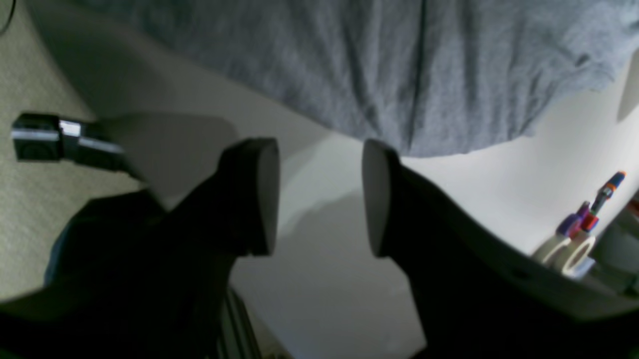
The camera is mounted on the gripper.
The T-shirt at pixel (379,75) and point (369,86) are 0.4 inches apart.
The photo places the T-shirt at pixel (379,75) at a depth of 6.4 inches.
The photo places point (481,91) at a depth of 8.4 inches.
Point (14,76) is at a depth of 24.3 inches.
